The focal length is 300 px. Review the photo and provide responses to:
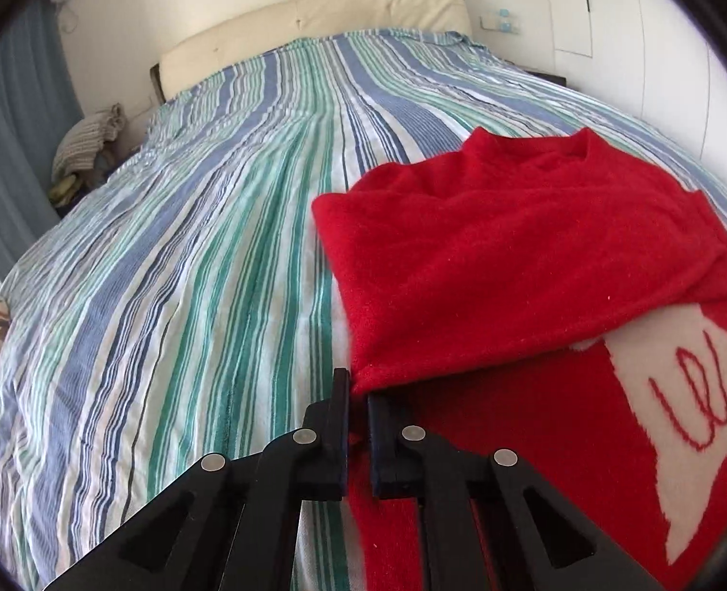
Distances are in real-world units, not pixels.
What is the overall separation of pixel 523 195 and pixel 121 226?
47.6cm

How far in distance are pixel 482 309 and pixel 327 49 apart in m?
1.329

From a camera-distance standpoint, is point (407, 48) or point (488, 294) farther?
point (407, 48)

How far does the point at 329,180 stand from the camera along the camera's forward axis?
0.241m

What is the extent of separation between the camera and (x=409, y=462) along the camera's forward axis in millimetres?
69

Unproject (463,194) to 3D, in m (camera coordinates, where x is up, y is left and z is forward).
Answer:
(0.063, -0.063, 0.173)

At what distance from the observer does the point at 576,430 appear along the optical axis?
0.079 metres

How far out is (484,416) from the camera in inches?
3.68

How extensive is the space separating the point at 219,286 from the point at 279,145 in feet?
0.888

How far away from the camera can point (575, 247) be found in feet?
0.429

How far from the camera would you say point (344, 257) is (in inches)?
5.57

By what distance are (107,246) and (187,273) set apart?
232mm

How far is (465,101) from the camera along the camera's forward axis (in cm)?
41.3

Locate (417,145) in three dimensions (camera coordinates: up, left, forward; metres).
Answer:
(0.146, -0.053, 0.261)

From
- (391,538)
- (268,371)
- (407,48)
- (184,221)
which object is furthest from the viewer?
(407,48)

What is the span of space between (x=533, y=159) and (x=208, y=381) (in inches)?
10.97

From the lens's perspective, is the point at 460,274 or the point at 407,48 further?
the point at 407,48

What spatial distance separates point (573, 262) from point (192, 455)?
204 mm

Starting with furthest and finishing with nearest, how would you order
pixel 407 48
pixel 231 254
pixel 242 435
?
1. pixel 407 48
2. pixel 231 254
3. pixel 242 435

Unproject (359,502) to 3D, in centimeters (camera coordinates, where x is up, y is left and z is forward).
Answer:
(-7.1, 0.1, 8.4)

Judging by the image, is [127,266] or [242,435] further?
[127,266]

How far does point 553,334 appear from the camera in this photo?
10.1 centimetres

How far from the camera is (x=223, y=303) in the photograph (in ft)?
0.527
